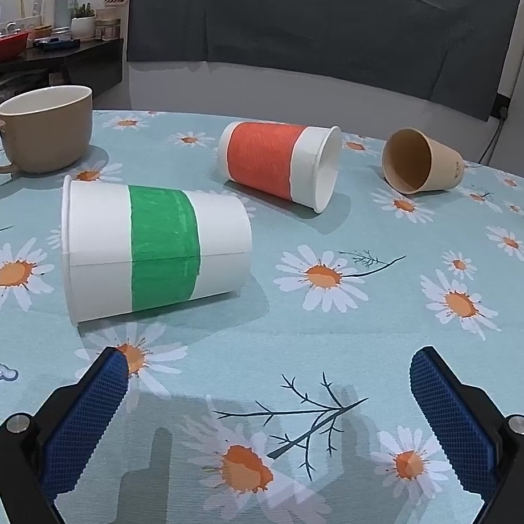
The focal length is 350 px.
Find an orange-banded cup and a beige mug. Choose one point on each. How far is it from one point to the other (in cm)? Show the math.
Orange-banded cup: at (291, 162), depth ≈ 25.2 cm
Beige mug: at (45, 126), depth ≈ 24.2 cm
Offset across the image ≈ 21.2 cm
Depth offset = 25.2 − 24.2 = 1.0 cm
Distance = √(offset across the image² + depth offset²) = √(21.2² + 1.0²) = 21.2 cm
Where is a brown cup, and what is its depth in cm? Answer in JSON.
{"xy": [415, 162], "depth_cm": 36.0}
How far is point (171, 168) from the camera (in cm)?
31.9
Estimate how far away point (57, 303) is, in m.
0.172
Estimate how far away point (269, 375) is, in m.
0.163
